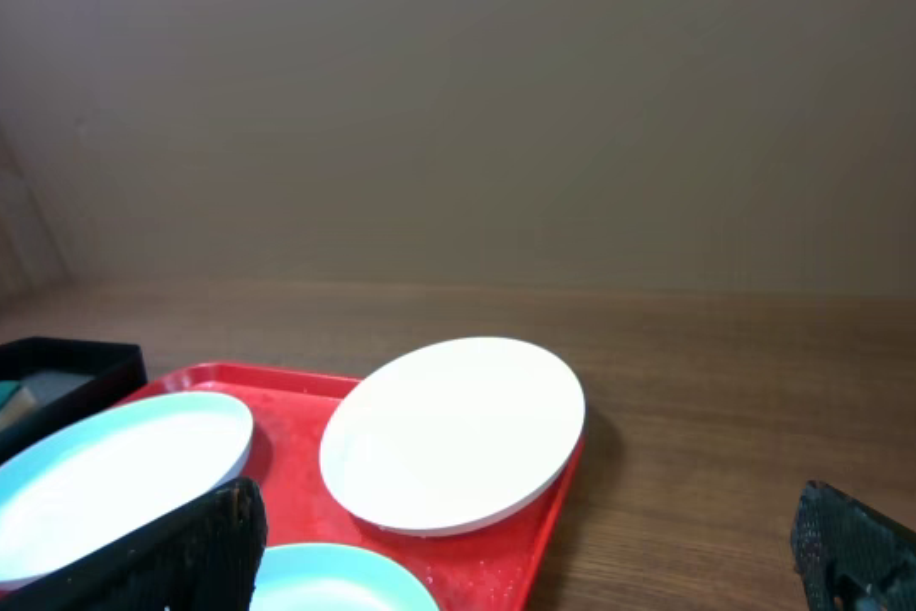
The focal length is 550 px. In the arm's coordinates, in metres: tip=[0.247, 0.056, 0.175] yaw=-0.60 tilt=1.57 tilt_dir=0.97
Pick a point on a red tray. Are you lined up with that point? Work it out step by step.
Red tray: at (475, 567)
Spot straight below the gripper: below the image
Error right in the image: about -0.047 m
Error up in the image: about 0.142 m
Image right, in the arm's axes = (cos(yaw), sin(yaw)) = (cos(-0.60), sin(-0.60)) = (0.825, -0.565)
Image up, in the arm's axes = (-sin(yaw), cos(yaw)) = (0.565, 0.825)
Move = error right * image right + error up * image up = -0.047 * (0.825, -0.565) + 0.142 * (0.565, 0.825) = (0.041, 0.144) m
New position = tip + move = (0.247, 0.056) + (0.041, 0.144) = (0.288, 0.200) m
Length of the move = sqrt(0.041^2 + 0.144^2) = 0.150 m
Lined up (within 0.02 m)? 0.150 >= 0.02, so no
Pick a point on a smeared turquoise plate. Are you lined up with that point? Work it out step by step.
Smeared turquoise plate: at (318, 576)
Spot straight below the gripper: below the image
Error right in the image: about -0.131 m
Error up in the image: about 0.132 m
Image right, in the arm's axes = (cos(yaw), sin(yaw)) = (cos(-0.60), sin(-0.60)) = (0.825, -0.565)
Image up, in the arm's axes = (-sin(yaw), cos(yaw)) = (0.565, 0.825)
Move = error right * image right + error up * image up = -0.131 * (0.825, -0.565) + 0.132 * (0.565, 0.825) = (-0.033, 0.183) m
New position = tip + move = (0.247, 0.056) + (-0.033, 0.183) = (0.214, 0.239) m
Length of the move = sqrt((-0.033)^2 + 0.183^2) = 0.186 m
Lined up (within 0.02 m)? 0.186 >= 0.02, so no
